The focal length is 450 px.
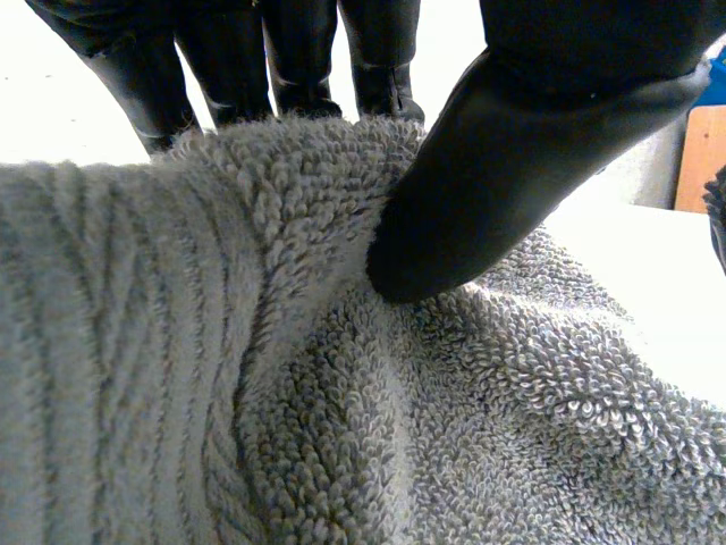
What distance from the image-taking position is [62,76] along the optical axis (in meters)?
0.519

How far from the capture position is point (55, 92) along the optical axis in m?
0.519

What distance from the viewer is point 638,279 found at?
459 mm

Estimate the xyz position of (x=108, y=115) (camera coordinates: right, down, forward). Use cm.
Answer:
(-31.9, -20.1, 55.1)

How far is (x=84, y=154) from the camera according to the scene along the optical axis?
549 millimetres

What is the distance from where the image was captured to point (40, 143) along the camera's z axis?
52.4 cm

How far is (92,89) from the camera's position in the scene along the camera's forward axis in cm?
53.6

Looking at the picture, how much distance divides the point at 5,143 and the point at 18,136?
16 mm

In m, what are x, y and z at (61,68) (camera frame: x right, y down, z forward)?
(-0.354, -0.243, 0.517)

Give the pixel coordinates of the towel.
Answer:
(342, 432)

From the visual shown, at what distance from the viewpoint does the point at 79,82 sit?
1.735ft

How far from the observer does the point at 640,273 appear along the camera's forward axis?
0.474 metres
